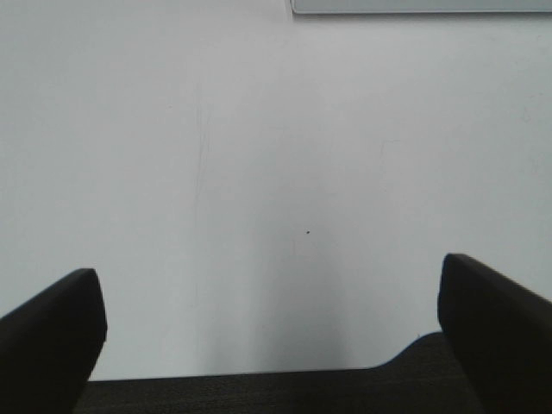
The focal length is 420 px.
1. Am I right that pixel x=334, y=281 is closer to the camera than pixel x=71, y=291, or not? Return a boolean.
False
2. Pixel x=494, y=285 and pixel x=71, y=291: distance? I need it in cm.
9.9 centimeters
3. What's the depth to pixel x=511, y=221? I need it in cm.
36.5 centimeters
4. From where this photo was taken, how far away is pixel x=494, y=285? I need it in cm.
9.8 centimeters
5. Depth reading at pixel x=392, y=63? I need it in cm.
43.1 centimeters
6. please estimate depth for pixel x=499, y=284
I need it in cm.
9.8 centimeters
7. Let me know the depth of pixel x=239, y=15. I need it in cm.
45.3 centimeters
8. Kindly provide the distance between pixel x=334, y=281 and pixel x=499, y=284. I need it in cm.
24.7 centimeters
